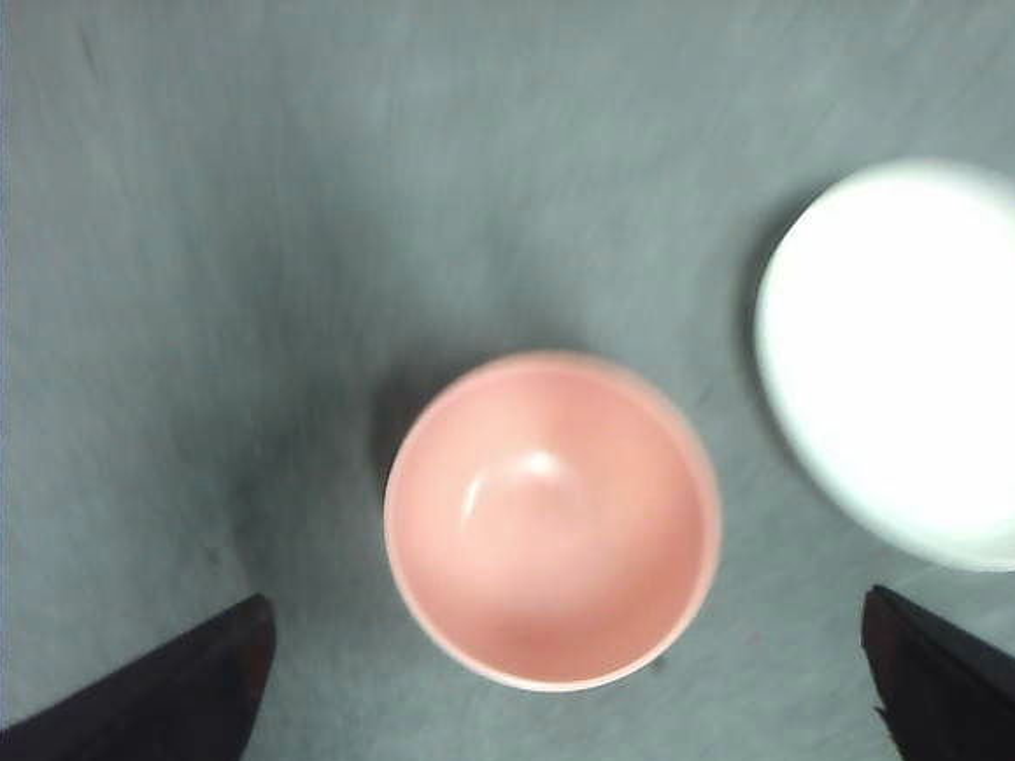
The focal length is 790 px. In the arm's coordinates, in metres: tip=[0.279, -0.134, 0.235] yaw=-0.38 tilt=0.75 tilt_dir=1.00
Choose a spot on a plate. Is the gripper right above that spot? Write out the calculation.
Plate: pixel (945, 360)
Going straight down, the gripper lands at: (496, 679)
Gap right in the picture ≈ 0.224 m
Gap up in the picture ≈ 0.157 m
Picture right, in the arm's axes = (cos(yaw), sin(yaw)) = (cos(-0.38), sin(-0.38)) = (0.929, -0.371)
Picture up, in the arm's axes = (-sin(yaw), cos(yaw)) = (0.371, 0.929)
Move = gap right × picture right + gap up × picture up = 0.224 × (0.929, -0.371) + 0.157 × (0.371, 0.929) = (0.266, 0.063) m
Target = tip + move = (0.279, -0.134) + (0.266, 0.063) = (0.545, -0.071) m
Distance to move = √(0.266² + 0.063²) = 0.273 m
Lined up (within 0.02 m)? 0.273 ≥ 0.02, so no
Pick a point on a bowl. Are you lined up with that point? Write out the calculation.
Bowl: pixel (553, 519)
Going straight down, the gripper lands at: (496, 679)
Gap right in the picture ≈ 0.025 m
Gap up in the picture ≈ 0.068 m
Picture right, in the arm's axes = (cos(yaw), sin(yaw)) = (cos(-0.38), sin(-0.38)) = (0.929, -0.371)
Picture up, in the arm's axes = (-sin(yaw), cos(yaw)) = (0.371, 0.929)
Move = gap right × picture right + gap up × picture up = 0.025 × (0.929, -0.371) + 0.068 × (0.371, 0.929) = (0.048, 0.054) m
Target = tip + move = (0.279, -0.134) + (0.048, 0.054) = (0.327, -0.080) m
Distance to move = √(0.048² + 0.054²) = 0.072 m
Lined up (within 0.02 m)? 0.072 ≥ 0.02, so no
